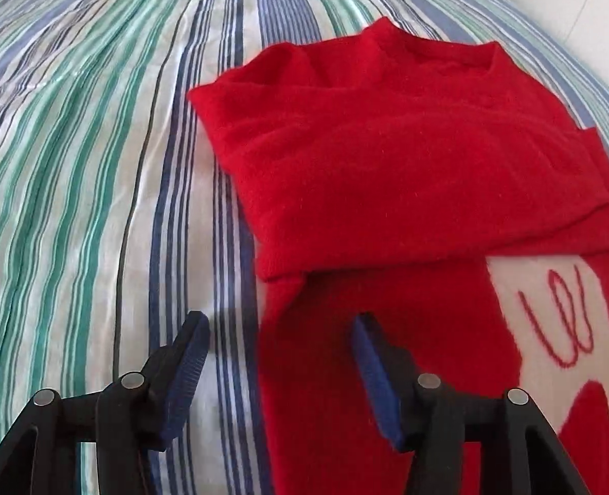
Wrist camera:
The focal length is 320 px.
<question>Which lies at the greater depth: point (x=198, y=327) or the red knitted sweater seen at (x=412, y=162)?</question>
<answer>The red knitted sweater seen at (x=412, y=162).</answer>
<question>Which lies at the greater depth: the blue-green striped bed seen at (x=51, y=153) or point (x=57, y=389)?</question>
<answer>The blue-green striped bed seen at (x=51, y=153).</answer>
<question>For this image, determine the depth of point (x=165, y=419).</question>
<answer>0.065 m.</answer>
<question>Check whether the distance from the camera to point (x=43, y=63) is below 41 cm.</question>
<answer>Yes.</answer>
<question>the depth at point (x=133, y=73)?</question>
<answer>0.182 m.</answer>
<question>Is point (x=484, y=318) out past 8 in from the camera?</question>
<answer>No.</answer>
